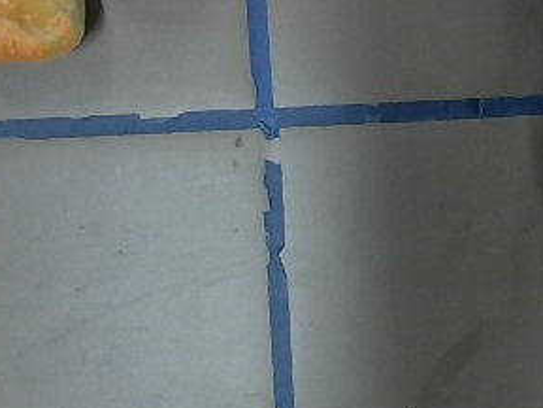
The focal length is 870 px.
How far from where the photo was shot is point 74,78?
44.4cm

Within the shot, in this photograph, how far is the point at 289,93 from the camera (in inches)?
17.07

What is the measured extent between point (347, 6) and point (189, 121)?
97 mm

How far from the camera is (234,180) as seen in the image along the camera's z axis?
1.461 ft

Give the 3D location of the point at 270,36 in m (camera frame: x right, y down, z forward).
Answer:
(0.000, -0.082, 0.429)

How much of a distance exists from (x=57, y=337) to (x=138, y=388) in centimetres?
4.9

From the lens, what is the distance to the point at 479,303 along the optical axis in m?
0.445

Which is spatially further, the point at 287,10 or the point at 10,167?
the point at 10,167

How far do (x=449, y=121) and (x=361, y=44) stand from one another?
0.058 m

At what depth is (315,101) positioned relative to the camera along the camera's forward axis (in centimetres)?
43.3

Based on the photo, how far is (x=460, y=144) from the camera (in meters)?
0.429

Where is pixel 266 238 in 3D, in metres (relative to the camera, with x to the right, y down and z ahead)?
(-0.002, 0.018, 0.450)

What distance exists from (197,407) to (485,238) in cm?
17.5

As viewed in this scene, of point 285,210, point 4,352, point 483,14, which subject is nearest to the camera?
point 483,14

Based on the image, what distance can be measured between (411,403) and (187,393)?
11.8cm

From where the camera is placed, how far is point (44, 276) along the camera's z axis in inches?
18.34

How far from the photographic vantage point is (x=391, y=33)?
422 mm

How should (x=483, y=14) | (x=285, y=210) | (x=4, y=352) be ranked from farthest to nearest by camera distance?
(x=4, y=352), (x=285, y=210), (x=483, y=14)

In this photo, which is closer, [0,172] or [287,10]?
[287,10]

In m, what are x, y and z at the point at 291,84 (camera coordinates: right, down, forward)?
(0.010, -0.059, 0.433)

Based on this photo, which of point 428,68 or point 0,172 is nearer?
point 428,68

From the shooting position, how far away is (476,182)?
432mm
